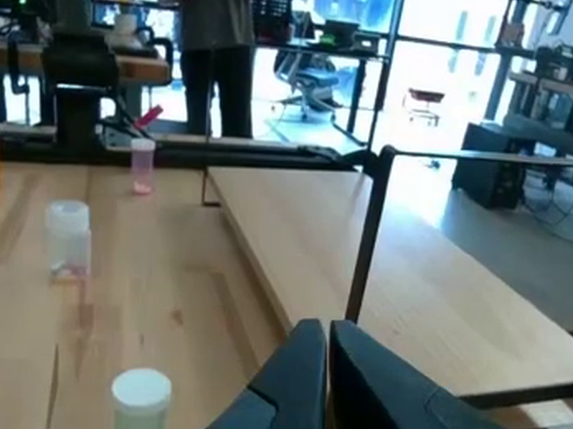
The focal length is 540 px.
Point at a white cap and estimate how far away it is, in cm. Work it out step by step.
Position in the image: (141, 385)
Opposite edges: (113, 391), (170, 391)
Span in pixels = 170 - 113 = 57 px
True span ≈ 2.6 cm
Depth = focal length × true span / span in pixels = 540 × 2.6 / 57 = 24.6 cm
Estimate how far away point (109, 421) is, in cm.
30.6
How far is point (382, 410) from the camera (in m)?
0.071
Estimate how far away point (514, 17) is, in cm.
384.9
